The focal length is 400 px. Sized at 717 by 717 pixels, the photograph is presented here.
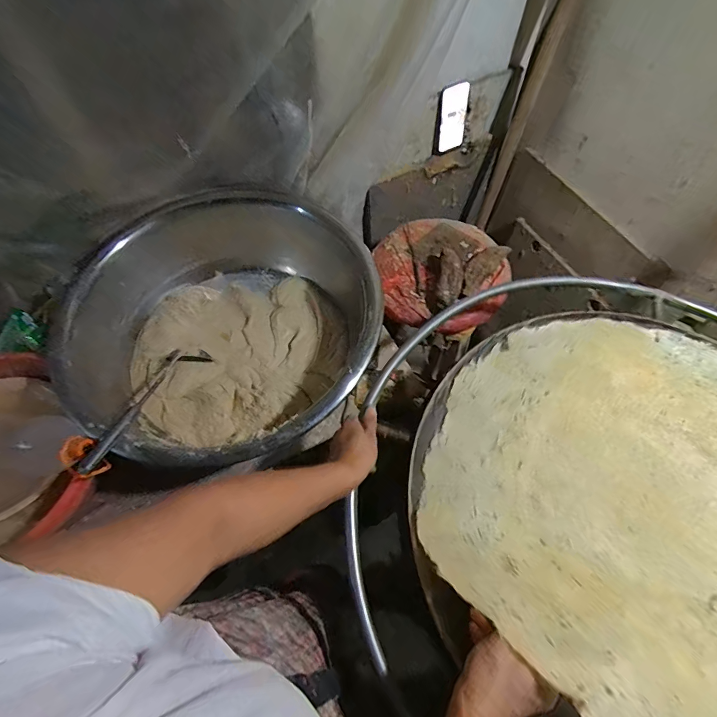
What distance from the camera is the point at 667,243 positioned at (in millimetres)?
895

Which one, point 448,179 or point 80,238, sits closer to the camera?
point 80,238

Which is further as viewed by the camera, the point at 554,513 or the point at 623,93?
the point at 623,93

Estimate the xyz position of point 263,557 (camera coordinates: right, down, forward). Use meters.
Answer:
(-0.293, 0.616, 1.241)

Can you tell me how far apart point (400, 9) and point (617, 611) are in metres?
0.975

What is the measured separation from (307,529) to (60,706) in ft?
3.903

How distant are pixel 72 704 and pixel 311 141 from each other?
35.01 inches

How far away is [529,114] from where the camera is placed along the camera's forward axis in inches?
40.23

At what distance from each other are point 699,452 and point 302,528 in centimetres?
106.2

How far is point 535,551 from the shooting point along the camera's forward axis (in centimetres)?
50.6

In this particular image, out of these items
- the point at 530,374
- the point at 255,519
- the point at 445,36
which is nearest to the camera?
the point at 255,519

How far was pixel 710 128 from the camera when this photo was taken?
751mm

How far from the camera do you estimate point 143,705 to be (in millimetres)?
199

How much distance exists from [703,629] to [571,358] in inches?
14.41

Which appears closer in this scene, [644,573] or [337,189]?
[644,573]

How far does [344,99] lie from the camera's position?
0.801 m

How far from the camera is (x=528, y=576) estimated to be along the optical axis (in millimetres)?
473

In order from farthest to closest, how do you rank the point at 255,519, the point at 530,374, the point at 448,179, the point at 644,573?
1. the point at 448,179
2. the point at 530,374
3. the point at 644,573
4. the point at 255,519

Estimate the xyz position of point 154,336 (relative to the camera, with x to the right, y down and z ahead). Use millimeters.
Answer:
(-459, -51, 901)

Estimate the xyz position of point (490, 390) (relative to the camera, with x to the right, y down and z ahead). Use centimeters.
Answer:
(20.5, 5.0, 62.3)

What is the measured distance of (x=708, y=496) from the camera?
0.537m

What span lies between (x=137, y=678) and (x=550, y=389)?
1.952ft

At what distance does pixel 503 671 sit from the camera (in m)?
0.378
